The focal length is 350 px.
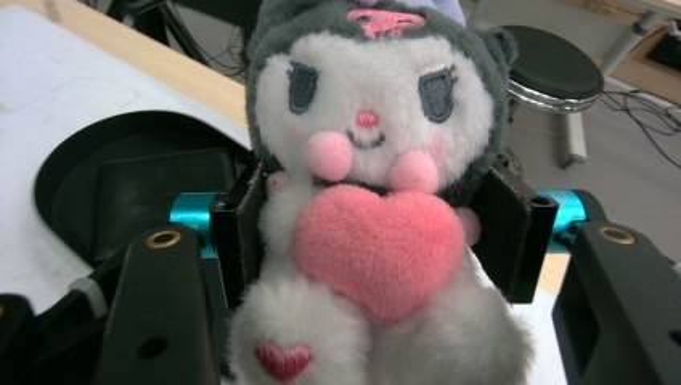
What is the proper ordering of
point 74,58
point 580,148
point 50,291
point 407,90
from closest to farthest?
point 407,90, point 50,291, point 74,58, point 580,148

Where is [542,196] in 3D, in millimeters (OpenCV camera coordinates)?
(49, 1, 84)

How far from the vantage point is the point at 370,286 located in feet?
0.222

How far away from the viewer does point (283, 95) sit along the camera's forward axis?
3.34 inches

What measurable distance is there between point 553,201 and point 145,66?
481mm

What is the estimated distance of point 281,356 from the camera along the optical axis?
0.064m

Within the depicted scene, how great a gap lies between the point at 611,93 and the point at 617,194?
2.748ft

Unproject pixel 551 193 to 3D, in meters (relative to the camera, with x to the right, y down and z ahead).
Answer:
(0.053, 0.000, 0.087)

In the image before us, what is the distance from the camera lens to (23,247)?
0.269 meters

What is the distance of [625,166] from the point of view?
1514mm

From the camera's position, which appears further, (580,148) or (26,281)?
(580,148)

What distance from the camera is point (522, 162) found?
1.409 meters

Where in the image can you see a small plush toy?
(373, 193)

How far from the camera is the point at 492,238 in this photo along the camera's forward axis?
0.313 ft

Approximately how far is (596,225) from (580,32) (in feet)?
5.484

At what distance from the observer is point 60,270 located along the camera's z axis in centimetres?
26.3

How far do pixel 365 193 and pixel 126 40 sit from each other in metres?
0.519

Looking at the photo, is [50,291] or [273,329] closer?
[273,329]
